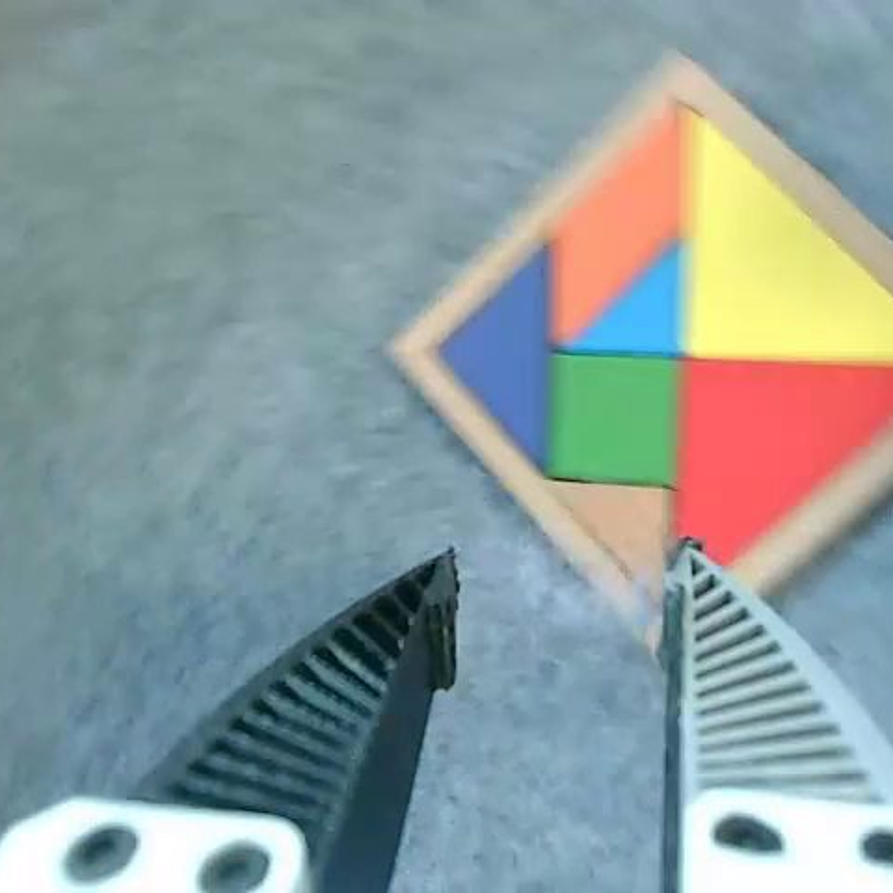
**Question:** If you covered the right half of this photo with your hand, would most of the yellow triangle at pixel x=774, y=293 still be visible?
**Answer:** no

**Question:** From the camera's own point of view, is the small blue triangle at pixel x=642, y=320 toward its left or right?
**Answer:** right

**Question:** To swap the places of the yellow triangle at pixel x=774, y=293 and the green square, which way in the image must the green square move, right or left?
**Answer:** right

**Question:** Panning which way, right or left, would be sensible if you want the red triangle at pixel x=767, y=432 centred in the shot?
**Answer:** right

